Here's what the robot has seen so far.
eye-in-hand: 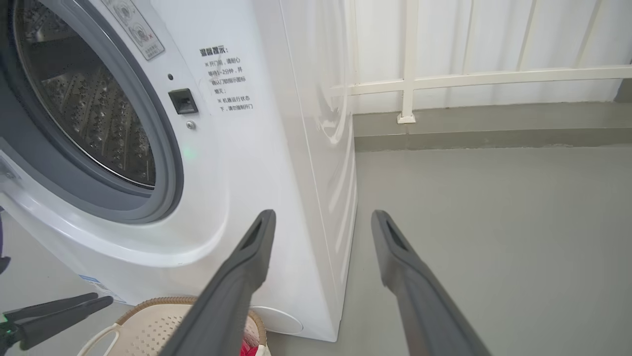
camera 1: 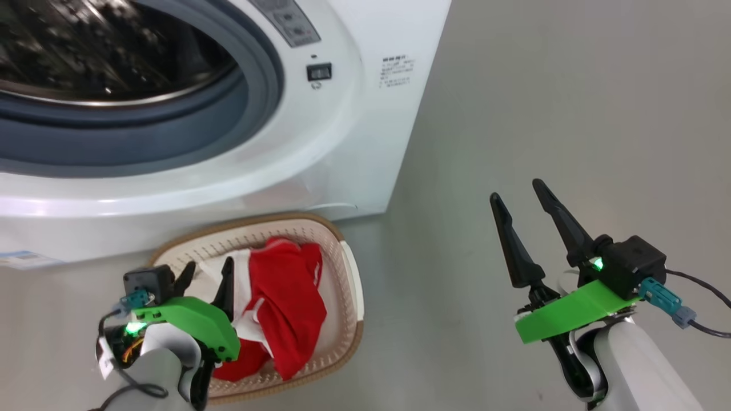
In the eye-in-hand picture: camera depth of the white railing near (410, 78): 35in.
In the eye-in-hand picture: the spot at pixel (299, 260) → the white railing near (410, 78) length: 34in.
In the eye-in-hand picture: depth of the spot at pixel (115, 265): 17in.
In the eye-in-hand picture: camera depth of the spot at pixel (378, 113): 42in.
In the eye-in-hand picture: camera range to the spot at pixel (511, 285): 19in.
